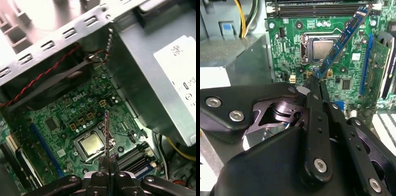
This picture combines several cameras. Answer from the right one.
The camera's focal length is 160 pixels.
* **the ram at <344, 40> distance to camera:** 16.8 cm
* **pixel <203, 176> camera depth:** 21.4 cm
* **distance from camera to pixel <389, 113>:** 31.6 cm
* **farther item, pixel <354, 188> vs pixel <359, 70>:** pixel <359, 70>
